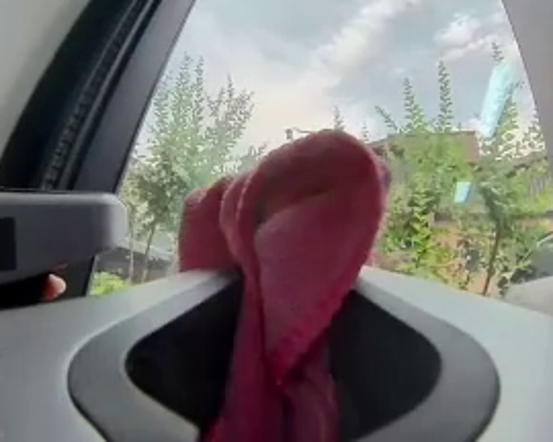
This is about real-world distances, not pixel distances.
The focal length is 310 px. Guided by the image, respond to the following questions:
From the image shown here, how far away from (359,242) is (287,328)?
0.032m

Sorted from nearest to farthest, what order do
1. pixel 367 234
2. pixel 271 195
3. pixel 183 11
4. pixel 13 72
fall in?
pixel 367 234, pixel 271 195, pixel 13 72, pixel 183 11

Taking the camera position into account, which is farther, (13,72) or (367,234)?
(13,72)

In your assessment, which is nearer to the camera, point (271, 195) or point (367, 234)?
point (367, 234)

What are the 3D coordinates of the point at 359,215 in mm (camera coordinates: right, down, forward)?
(20, -1, 77)

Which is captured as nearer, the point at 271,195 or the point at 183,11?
the point at 271,195

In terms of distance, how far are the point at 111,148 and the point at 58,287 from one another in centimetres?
23.1

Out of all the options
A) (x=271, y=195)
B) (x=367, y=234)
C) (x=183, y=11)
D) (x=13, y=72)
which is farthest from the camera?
(x=183, y=11)

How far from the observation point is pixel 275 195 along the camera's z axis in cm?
9.7

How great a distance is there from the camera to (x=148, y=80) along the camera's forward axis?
0.350m

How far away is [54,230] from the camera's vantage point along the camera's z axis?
0.353 ft

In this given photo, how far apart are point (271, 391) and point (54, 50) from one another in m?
0.380

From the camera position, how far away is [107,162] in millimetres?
324

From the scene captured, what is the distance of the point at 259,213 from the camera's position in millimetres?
99

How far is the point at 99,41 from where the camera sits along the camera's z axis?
0.976 ft

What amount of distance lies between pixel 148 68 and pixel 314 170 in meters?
0.355

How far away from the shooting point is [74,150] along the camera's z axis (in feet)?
0.937

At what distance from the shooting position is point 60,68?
0.279 m

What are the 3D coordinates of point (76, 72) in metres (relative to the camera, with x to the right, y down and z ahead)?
(-0.232, -0.152, 0.291)

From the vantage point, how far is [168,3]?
1.134ft

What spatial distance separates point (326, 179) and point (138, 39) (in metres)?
0.364

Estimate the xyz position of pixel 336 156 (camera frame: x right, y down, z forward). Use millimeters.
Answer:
(17, -17, 83)

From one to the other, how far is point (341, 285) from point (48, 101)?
354 mm
